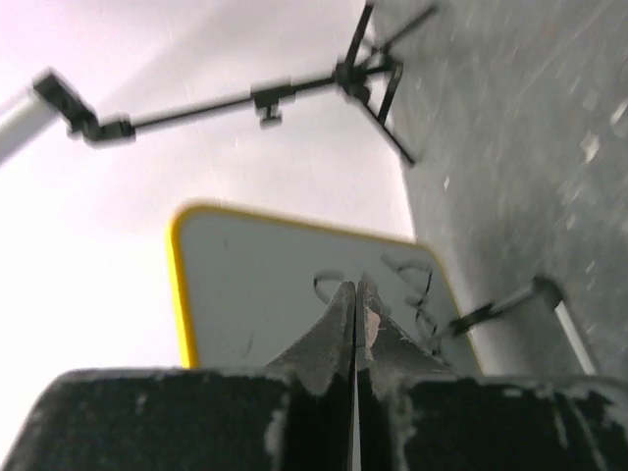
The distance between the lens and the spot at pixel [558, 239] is 0.235 m.
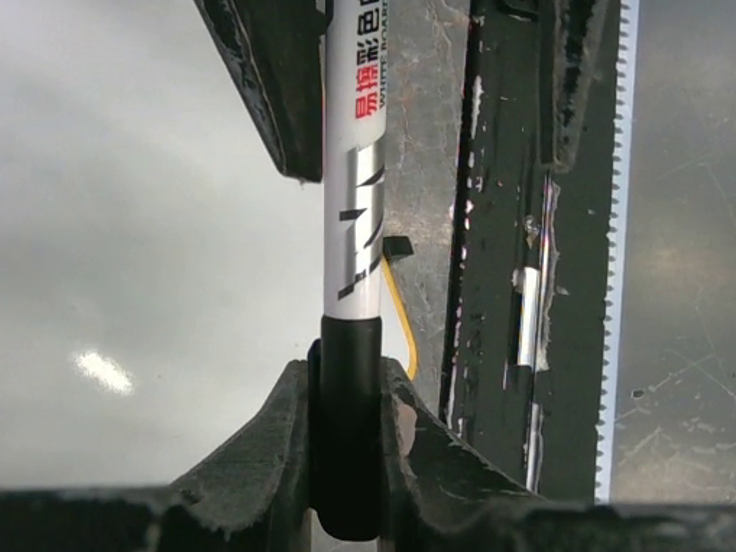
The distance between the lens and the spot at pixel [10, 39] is 0.235 m.
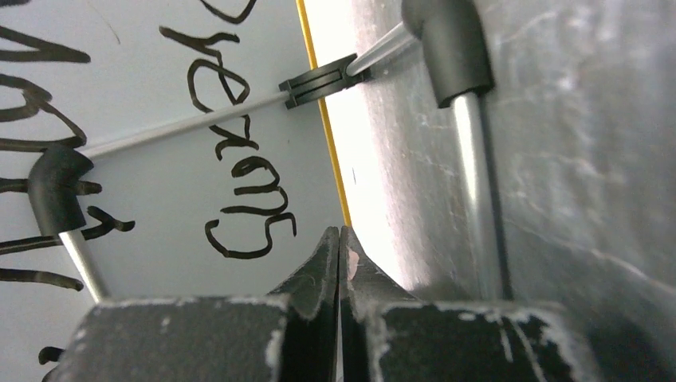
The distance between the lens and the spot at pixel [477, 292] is 0.090 m.
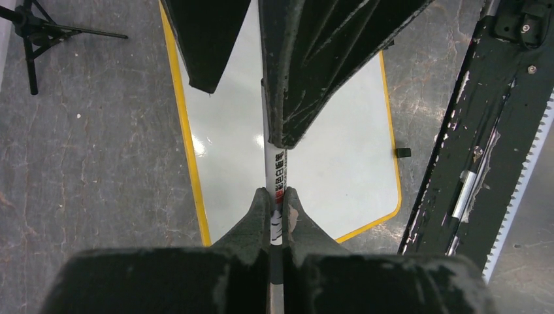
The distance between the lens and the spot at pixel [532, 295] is 0.402 m.
